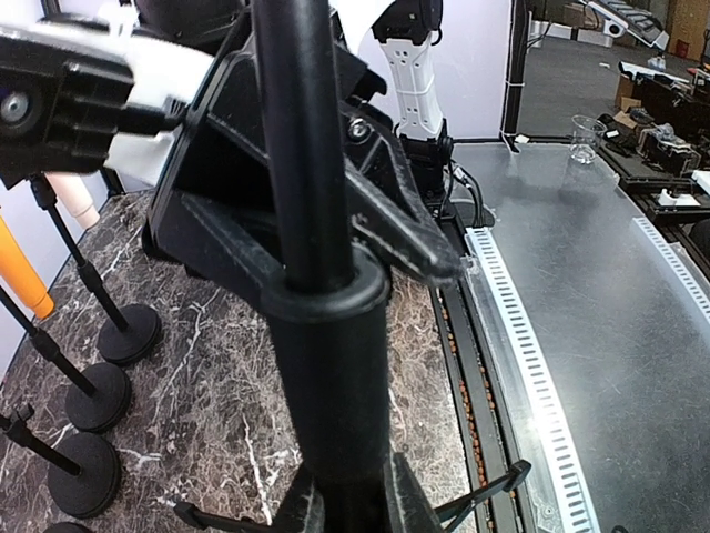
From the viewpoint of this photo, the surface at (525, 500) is 30.5 centimetres away.
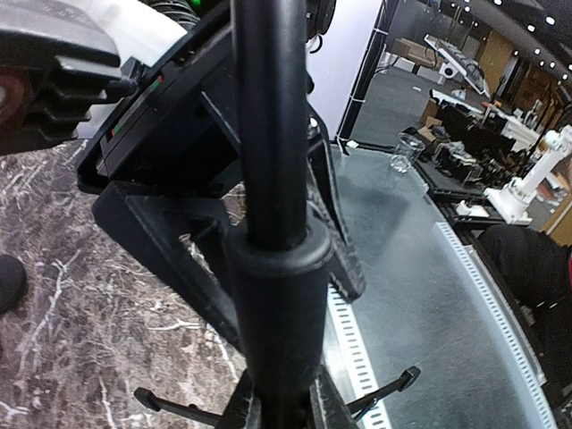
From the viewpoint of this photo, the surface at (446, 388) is 38.0 centimetres away.
